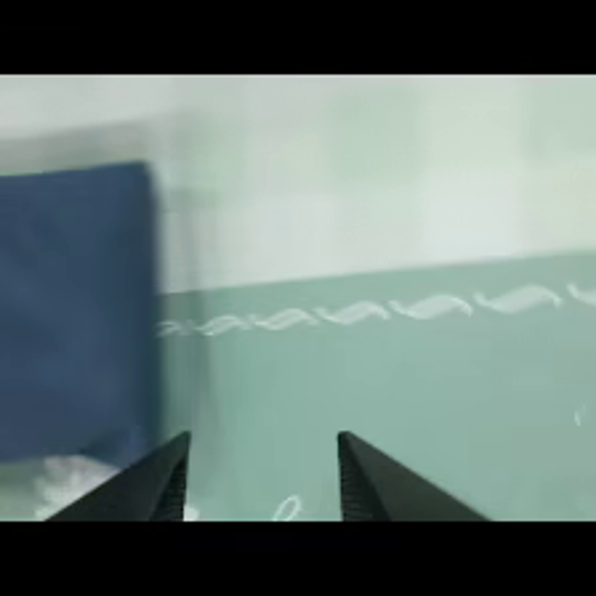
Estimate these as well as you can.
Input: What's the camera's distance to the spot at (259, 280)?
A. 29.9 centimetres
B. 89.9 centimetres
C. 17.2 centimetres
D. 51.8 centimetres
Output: A
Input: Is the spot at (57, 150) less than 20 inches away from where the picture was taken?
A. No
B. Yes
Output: B
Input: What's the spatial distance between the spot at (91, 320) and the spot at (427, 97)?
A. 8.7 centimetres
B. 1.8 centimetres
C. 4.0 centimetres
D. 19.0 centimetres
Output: D
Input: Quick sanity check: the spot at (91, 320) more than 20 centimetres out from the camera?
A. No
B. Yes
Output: B
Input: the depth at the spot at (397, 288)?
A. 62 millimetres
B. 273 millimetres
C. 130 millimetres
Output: B
